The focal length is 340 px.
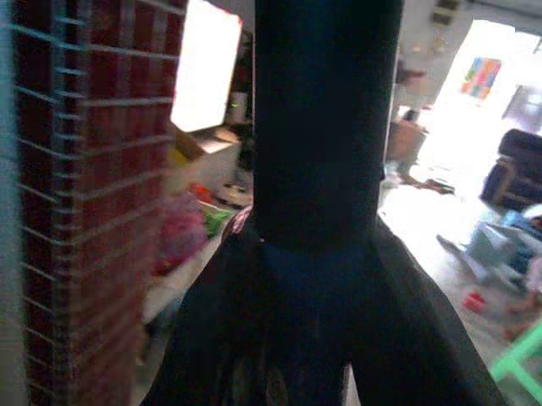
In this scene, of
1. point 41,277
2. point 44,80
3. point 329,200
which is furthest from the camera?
point 41,277

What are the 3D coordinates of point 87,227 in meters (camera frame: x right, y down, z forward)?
(-0.201, 0.031, 0.378)

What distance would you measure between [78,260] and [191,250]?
0.459 meters

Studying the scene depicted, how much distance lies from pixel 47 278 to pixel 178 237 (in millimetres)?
406

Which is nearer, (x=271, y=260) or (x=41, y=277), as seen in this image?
(x=271, y=260)

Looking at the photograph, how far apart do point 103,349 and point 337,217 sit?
22.45 inches

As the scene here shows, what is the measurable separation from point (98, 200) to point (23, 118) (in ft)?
0.341

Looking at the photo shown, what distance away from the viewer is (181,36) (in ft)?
1.362

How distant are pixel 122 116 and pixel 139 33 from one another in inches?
3.34

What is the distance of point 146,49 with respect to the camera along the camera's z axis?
1.192ft

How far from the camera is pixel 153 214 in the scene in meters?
0.509

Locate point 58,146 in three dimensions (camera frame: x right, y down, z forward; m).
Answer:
(-0.198, -0.049, 0.322)

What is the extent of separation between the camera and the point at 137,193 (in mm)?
449

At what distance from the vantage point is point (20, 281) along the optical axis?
412mm

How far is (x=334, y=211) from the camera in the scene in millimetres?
64

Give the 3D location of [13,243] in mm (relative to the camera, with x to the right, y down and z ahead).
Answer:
(-295, 50, 395)

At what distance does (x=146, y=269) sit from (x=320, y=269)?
536 millimetres

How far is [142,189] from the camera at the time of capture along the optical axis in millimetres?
457

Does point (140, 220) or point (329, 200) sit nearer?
point (329, 200)

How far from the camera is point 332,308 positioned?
0.069m

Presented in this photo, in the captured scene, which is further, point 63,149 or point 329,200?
point 63,149

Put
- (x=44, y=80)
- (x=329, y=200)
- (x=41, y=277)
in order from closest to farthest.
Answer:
(x=329, y=200) < (x=44, y=80) < (x=41, y=277)

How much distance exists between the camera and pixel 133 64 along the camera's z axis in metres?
0.352
